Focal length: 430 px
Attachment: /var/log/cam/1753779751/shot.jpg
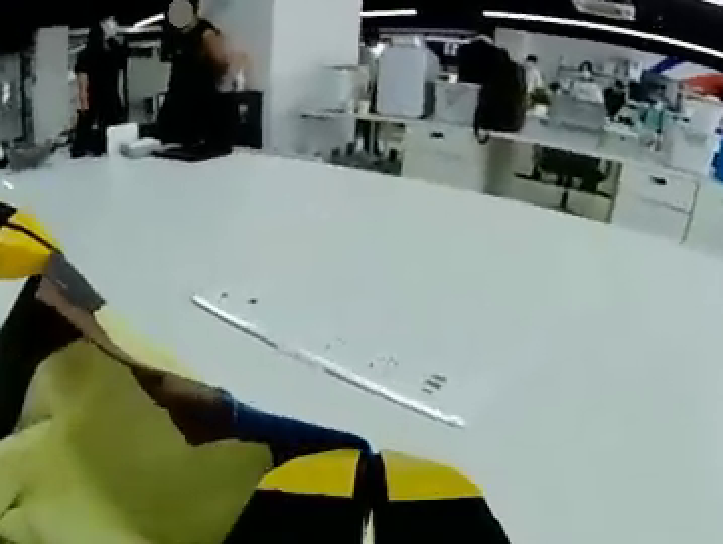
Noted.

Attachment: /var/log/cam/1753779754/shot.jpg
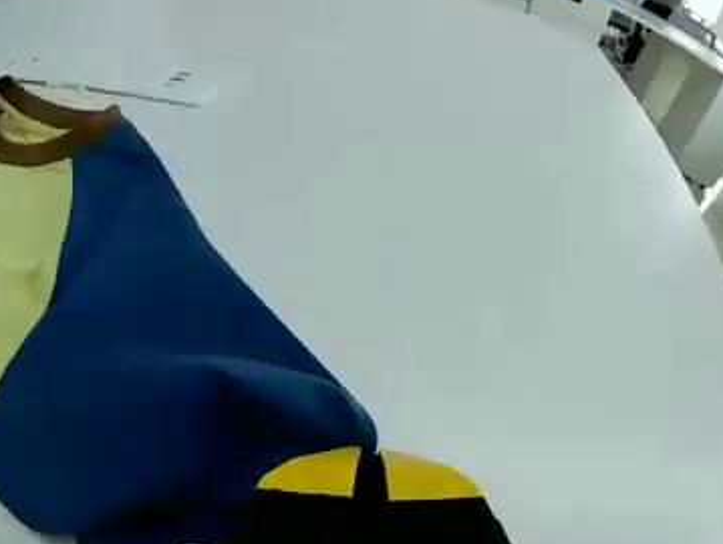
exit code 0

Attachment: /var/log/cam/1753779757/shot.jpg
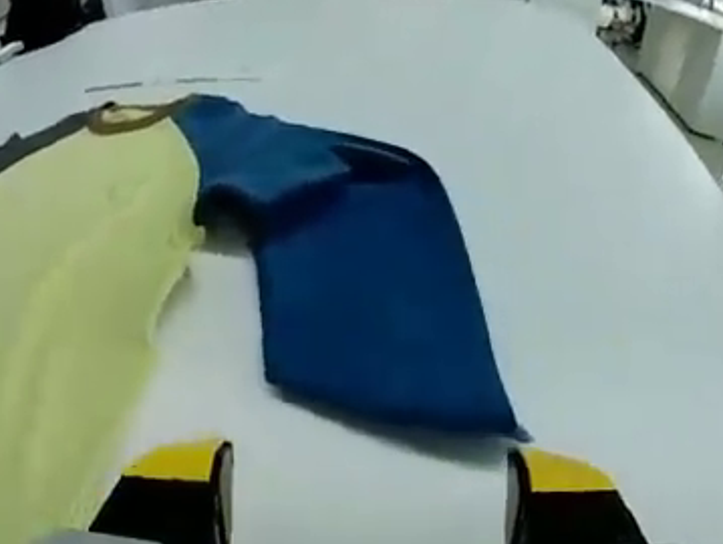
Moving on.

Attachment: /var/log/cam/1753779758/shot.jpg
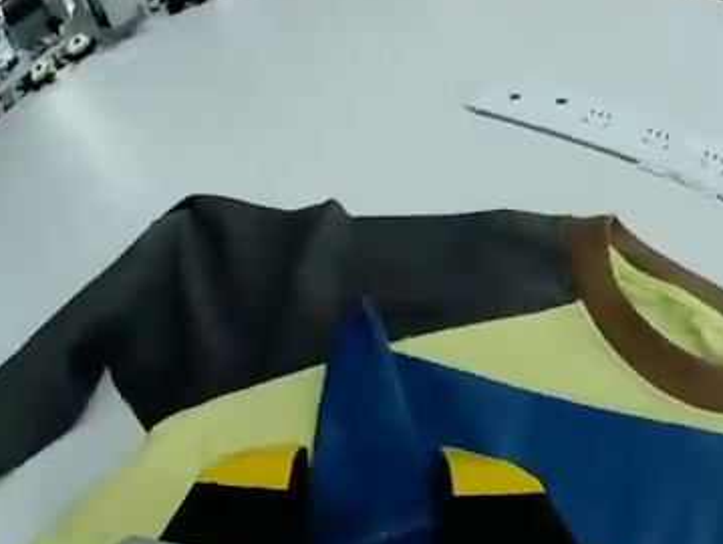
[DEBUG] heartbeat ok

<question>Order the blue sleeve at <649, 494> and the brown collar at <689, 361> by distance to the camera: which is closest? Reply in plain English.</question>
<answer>The blue sleeve, by the look of it.</answer>
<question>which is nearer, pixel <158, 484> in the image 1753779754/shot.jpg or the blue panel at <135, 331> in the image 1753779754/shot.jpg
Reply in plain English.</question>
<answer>Pixel <158, 484> in the image 1753779754/shot.jpg is closest.</answer>
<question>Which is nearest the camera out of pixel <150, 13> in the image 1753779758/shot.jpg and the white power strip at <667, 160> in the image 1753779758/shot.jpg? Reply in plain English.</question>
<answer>The white power strip at <667, 160> in the image 1753779758/shot.jpg is nearer.</answer>
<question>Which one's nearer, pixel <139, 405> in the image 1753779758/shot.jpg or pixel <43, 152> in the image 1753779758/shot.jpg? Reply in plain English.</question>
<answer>Pixel <139, 405> in the image 1753779758/shot.jpg is closest.</answer>
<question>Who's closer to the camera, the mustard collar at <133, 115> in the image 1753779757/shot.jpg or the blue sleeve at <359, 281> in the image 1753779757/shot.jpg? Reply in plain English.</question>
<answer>That would be the blue sleeve.</answer>
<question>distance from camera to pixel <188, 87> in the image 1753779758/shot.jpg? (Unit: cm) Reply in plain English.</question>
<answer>Estimated at 46.3 cm.</answer>
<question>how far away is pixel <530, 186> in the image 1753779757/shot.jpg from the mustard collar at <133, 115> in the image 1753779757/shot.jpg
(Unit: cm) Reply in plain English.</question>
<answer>Around 38.5 cm.</answer>
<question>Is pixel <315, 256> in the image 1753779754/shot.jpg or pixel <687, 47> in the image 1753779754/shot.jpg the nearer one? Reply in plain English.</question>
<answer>Pixel <315, 256> in the image 1753779754/shot.jpg.</answer>
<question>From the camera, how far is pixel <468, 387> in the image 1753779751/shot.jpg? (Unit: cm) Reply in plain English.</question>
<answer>Approximately 32.3 cm.</answer>
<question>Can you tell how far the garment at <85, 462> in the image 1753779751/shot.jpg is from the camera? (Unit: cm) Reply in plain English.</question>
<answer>That's 19.4 cm.</answer>
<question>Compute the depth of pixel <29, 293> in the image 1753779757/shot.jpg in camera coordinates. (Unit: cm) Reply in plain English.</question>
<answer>The camera is 21.5 cm from pixel <29, 293> in the image 1753779757/shot.jpg.</answer>
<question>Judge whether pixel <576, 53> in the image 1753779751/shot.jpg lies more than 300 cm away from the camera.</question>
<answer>Yes</answer>
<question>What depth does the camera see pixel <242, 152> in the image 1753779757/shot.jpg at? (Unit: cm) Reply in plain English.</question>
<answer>30.2 cm, roughly.</answer>
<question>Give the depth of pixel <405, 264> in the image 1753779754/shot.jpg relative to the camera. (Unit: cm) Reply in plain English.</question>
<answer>Estimated at 21.9 cm.</answer>
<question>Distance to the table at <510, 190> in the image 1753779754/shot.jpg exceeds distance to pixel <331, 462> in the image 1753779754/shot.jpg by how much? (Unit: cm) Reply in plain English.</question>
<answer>By about 17.7 cm.</answer>
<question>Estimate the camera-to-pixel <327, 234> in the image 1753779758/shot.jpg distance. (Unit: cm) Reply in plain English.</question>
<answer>Its depth is about 21.9 cm.</answer>
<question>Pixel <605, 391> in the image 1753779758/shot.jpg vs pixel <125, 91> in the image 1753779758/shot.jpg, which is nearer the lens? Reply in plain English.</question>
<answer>Looks like pixel <605, 391> in the image 1753779758/shot.jpg.</answer>
